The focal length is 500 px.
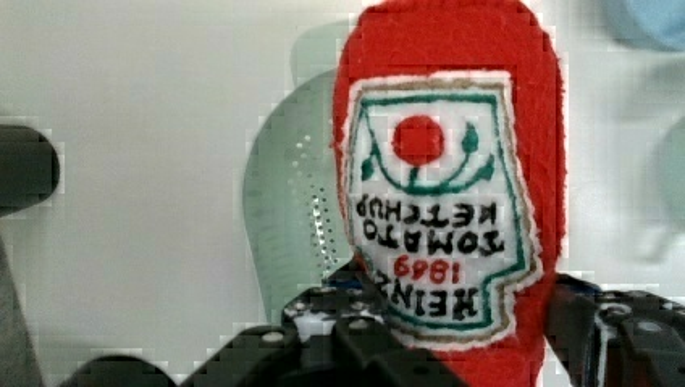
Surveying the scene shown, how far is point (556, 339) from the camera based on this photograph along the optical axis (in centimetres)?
14.5

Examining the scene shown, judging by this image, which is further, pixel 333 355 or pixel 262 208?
pixel 262 208

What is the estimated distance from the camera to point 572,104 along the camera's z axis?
38.1 cm

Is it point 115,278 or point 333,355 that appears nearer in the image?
point 333,355

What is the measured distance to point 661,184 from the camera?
1.258 ft

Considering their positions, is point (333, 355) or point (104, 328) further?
point (104, 328)

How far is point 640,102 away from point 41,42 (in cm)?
44.4

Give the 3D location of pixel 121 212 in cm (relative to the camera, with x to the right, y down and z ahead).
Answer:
(-15.9, 1.7, 34.8)

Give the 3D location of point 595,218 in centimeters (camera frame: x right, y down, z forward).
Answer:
(18.4, 2.3, 37.6)

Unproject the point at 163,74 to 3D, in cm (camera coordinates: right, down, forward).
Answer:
(-13.2, -8.0, 35.4)

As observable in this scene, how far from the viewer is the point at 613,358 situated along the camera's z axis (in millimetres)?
115

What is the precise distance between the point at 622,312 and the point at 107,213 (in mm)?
325

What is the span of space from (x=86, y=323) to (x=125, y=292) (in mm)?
32

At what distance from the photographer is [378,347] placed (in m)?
0.100

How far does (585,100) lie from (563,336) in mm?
292

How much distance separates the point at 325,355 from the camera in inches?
4.19

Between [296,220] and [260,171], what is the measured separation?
0.139 ft

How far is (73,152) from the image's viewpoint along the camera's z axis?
1.142ft

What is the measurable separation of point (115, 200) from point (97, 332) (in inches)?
3.58

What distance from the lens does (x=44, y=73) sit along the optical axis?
351 mm

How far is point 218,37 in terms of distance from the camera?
360 mm
